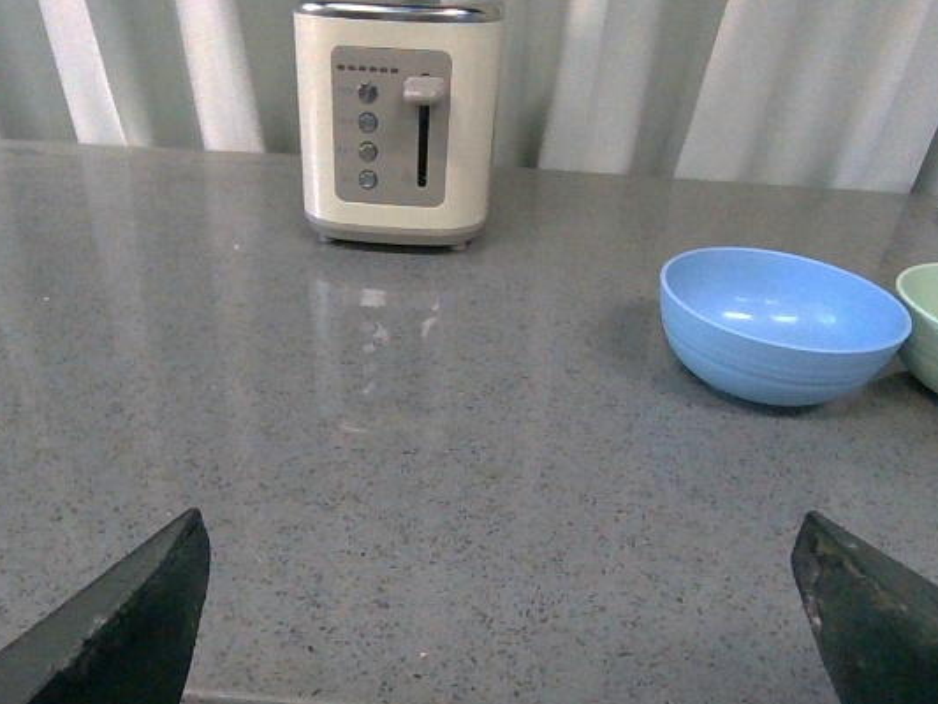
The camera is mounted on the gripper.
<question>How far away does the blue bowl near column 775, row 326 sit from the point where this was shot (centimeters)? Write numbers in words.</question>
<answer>forty-six centimetres</answer>
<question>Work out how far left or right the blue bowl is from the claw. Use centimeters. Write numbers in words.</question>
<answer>right: twenty-two centimetres</answer>
